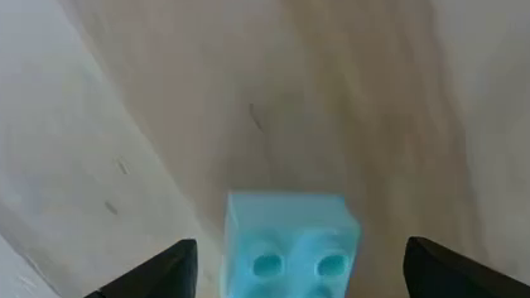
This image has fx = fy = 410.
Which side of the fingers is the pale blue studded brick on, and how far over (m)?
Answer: 0.005 metres to the left
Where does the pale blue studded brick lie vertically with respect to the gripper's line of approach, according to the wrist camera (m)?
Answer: 0.012 metres up
